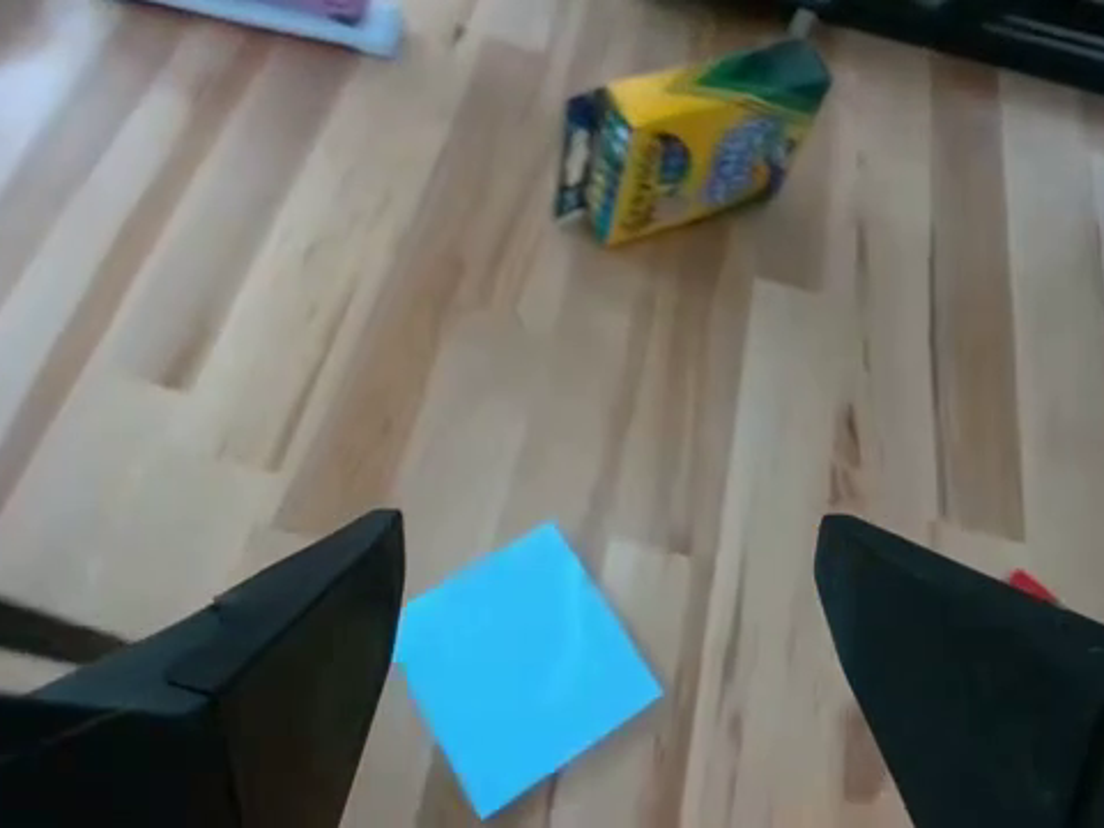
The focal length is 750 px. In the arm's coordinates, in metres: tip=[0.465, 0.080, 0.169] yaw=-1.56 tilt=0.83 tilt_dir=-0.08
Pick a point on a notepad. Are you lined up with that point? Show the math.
Notepad: at (527, 661)
Going straight down, the gripper lands at: (540, 697)
Offset right in the image ≈ -0.005 m
Offset up in the image ≈ 0.012 m
Image right, in the arm's axes = (cos(yaw), sin(yaw)) = (cos(-1.56), sin(-1.56)) = (0.011, -1.000)
Image up, in the arm's axes = (-sin(yaw), cos(yaw)) = (1.000, 0.011)
Move = offset right × image right + offset up × image up = -0.005 × (0.011, -1.000) + 0.012 × (1.000, 0.011) = (0.012, 0.005) m
Goal = tip + move = (0.465, 0.080) + (0.012, 0.005) = (0.477, 0.085) m
Distance to move = √(0.012² + 0.005²) = 0.013 m
Lined up (within 0.02 m)? 0.013 < 0.02, so yes
